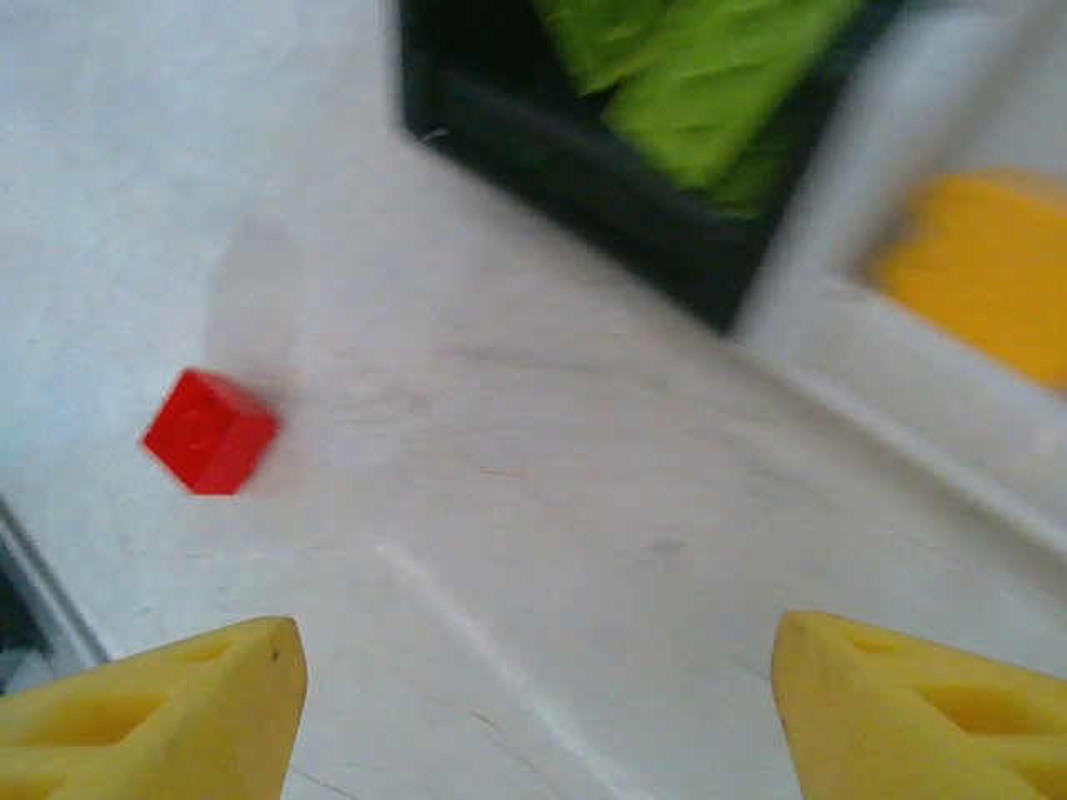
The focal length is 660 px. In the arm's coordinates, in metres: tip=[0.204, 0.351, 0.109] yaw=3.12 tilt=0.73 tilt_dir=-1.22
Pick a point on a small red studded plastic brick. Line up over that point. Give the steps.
Small red studded plastic brick: pixel (212, 432)
Going straight down, the gripper lands at: (642, 595)
Error right in the picture ≈ -0.133 m
Error up in the picture ≈ 0.051 m
Picture right, in the arm's axes = (cos(yaw), sin(yaw)) = (cos(3.12), sin(3.12)) = (-1.000, 0.022)
Picture up, in the arm's axes = (-sin(yaw), cos(yaw)) = (-0.022, -1.000)
Move = error right × picture right + error up × picture up = -0.133 × (-1.000, 0.022) + 0.051 × (-0.022, -1.000) = (0.132, -0.054) m
Goal = tip + move = (0.204, 0.351) + (0.132, -0.054) = (0.336, 0.297) m
Distance to move = √(0.132² + (-0.054)²) = 0.143 m
Lined up before the move (within 0.02 m)? 0.143 ≥ 0.02, so no
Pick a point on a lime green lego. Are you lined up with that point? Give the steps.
Lime green lego: pixel (724, 59)
Going straight down, the gripper lands at: (642, 595)
Error right in the picture ≈ 0.033 m
Error up in the picture ≈ 0.124 m
Picture right, in the arm's axes = (cos(yaw), sin(yaw)) = (cos(3.12), sin(3.12)) = (-1.000, 0.022)
Picture up, in the arm's axes = (-sin(yaw), cos(yaw)) = (-0.022, -1.000)
Move = error right × picture right + error up × picture up = 0.033 × (-1.000, 0.022) + 0.124 × (-0.022, -1.000) = (-0.036, -0.123) m
Goal = tip + move = (0.204, 0.351) + (-0.036, -0.123) = (0.168, 0.228) m
Distance to move = √((-0.036)² + (-0.123)²) = 0.128 m
Lined up (within 0.02 m)? 0.128 ≥ 0.02, so no
